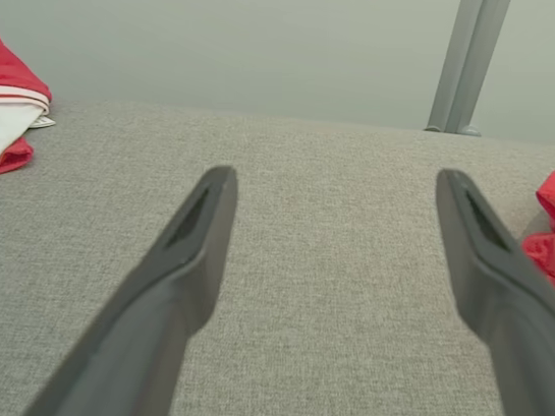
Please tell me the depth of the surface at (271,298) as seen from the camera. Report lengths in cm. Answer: 26.4cm
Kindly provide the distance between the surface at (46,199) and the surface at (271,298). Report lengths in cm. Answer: 15.7cm
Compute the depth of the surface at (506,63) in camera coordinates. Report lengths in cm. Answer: 71.1cm
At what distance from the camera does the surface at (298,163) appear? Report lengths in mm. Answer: 380mm
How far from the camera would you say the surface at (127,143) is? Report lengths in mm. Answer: 384mm
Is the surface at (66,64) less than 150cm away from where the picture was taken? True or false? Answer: True
